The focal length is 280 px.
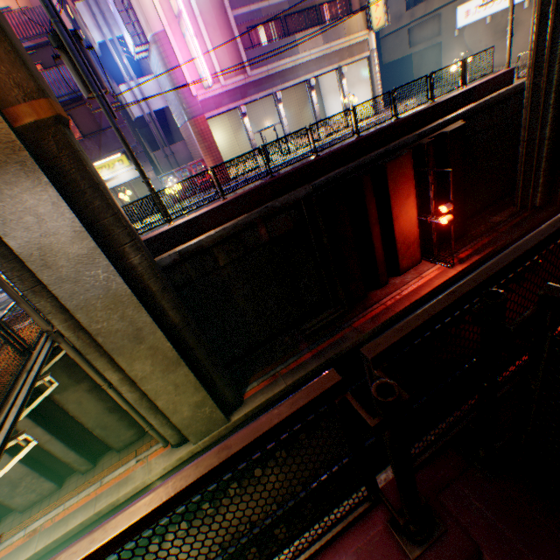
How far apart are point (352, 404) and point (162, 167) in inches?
1020

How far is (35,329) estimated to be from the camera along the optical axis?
875cm

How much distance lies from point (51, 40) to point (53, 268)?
23.0 ft

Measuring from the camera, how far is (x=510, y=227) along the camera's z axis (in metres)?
15.3

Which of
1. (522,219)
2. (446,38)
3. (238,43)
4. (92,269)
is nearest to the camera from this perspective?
(92,269)

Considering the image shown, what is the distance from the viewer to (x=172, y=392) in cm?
952

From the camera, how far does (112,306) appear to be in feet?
25.4

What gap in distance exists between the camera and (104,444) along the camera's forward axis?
1162cm

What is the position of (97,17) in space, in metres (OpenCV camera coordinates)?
(-11.85, -17.02, 18.19)

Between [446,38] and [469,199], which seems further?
[446,38]

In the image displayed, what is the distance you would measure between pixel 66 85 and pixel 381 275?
1960 cm

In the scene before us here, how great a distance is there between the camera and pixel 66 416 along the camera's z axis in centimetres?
1055

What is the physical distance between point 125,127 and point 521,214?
2339 cm

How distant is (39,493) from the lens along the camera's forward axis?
1082 cm

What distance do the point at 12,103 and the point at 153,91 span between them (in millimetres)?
18858

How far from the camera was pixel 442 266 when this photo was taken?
14523mm

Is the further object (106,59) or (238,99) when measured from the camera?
(106,59)

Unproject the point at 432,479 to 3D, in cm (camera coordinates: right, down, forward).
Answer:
(97, 126, 177)

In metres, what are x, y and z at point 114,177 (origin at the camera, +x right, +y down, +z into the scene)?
(-10.51, -6.52, 17.75)

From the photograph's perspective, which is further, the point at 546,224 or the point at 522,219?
the point at 522,219

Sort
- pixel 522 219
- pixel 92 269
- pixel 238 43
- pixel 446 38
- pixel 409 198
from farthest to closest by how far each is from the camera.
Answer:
pixel 446 38, pixel 238 43, pixel 522 219, pixel 409 198, pixel 92 269

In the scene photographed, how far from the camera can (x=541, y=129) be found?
1400 cm

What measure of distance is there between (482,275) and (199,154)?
22264 millimetres
